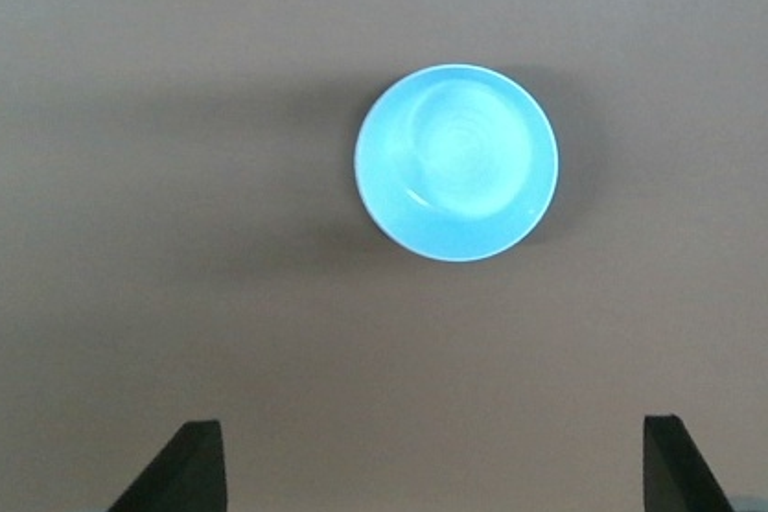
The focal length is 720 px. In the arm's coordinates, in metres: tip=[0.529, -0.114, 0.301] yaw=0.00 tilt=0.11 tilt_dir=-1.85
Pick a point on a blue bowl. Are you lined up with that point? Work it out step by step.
Blue bowl: pixel (455, 162)
Going straight down, the gripper lands at: (474, 160)
Error right in the picture ≈ -0.013 m
Error up in the picture ≈ -0.002 m
Picture right, in the arm's axes = (cos(yaw), sin(yaw)) = (cos(0.00), sin(0.00)) = (1.000, 0.000)
Picture up, in the arm's axes = (-sin(yaw), cos(yaw)) = (0.000, 1.000)
Move = error right × picture right + error up × picture up = -0.013 × (1.000, 0.000) + (-0.002) × (0.000, 1.000) = (-0.013, -0.002) m
New position = tip + move = (0.529, -0.114) + (-0.013, -0.002) = (0.516, -0.116) m
Length of the move = √((-0.013)² + (-0.002)²) = 0.013 m
Lined up (within 0.02 m)? 0.013 < 0.02, so yes
